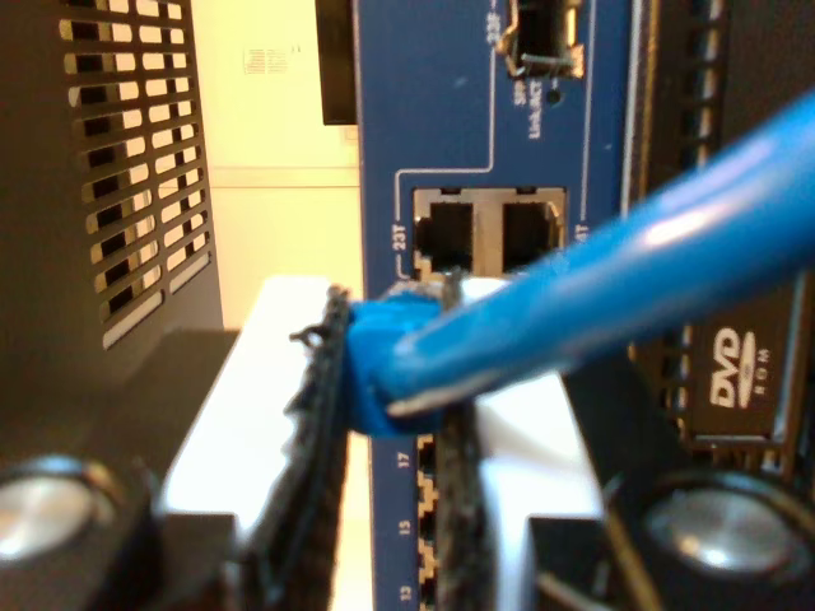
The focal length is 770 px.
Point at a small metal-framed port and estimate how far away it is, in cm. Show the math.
Pixel: (539, 45)
Edges: (499, 39), (577, 39)
Apparent size = 577 - 499 = 78 px
True size ~ 1.2 cm
Distance = focal length * true size / apparent size = 770 * 1.2 / 78 = 11.8 cm
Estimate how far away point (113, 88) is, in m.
0.386
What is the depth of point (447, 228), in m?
0.134
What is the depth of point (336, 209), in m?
2.713
